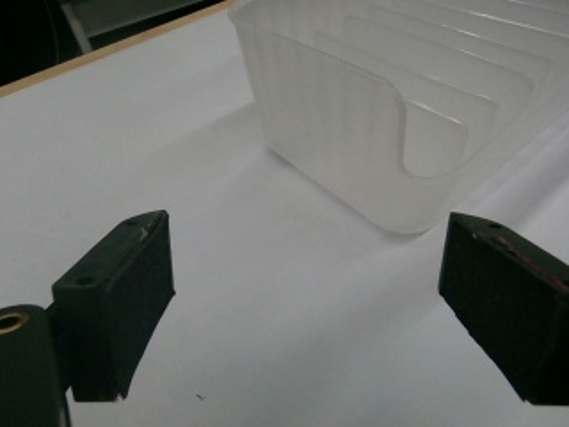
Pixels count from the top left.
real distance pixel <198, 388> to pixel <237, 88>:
9.8 inches
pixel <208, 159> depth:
10.7 inches
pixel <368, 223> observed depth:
8.8 inches
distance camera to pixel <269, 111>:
9.3 inches
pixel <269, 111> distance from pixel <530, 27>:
7.7 inches
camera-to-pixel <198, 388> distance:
6.7 inches
